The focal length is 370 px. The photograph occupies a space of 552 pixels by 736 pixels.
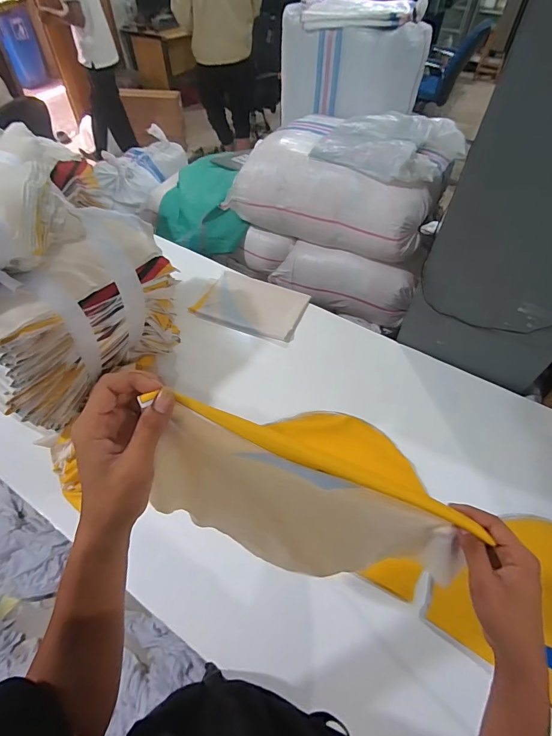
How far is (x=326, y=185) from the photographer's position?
48.01 inches

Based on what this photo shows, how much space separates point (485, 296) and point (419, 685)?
0.717 meters

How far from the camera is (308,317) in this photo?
104.2cm

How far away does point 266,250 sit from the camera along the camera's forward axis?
1.519 metres

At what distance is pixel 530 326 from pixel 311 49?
148.5 cm

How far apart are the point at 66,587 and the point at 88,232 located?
659 mm

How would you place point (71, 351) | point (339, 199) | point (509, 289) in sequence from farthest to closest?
point (339, 199) > point (509, 289) > point (71, 351)

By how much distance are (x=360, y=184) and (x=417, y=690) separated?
47.52 inches

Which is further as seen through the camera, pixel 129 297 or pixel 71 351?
pixel 129 297

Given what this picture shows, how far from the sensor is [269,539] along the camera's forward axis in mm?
476

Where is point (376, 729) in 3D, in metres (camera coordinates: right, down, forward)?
(0.151, 0.541, 0.562)

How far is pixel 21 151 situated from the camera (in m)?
1.133

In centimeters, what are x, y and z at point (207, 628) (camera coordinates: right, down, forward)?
(-11.6, 44.5, 64.0)

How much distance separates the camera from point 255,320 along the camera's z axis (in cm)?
102.3

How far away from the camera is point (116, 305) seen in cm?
76.5

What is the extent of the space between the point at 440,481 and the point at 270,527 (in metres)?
0.594

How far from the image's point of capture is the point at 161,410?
0.977 feet

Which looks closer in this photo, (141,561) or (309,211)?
(141,561)

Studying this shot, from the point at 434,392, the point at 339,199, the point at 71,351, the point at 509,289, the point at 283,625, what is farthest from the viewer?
the point at 339,199

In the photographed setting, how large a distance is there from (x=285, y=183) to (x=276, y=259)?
30.3 centimetres

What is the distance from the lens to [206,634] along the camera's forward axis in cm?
63.6

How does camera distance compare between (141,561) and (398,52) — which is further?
(398,52)

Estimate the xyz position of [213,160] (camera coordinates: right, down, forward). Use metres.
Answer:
(-0.299, -0.999, 1.806)
